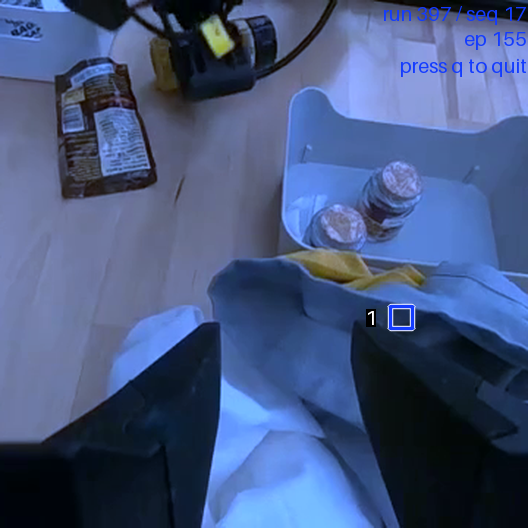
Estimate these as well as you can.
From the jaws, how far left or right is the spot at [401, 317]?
5.5 cm to the right

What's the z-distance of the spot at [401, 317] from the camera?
Roughly 19.0 cm

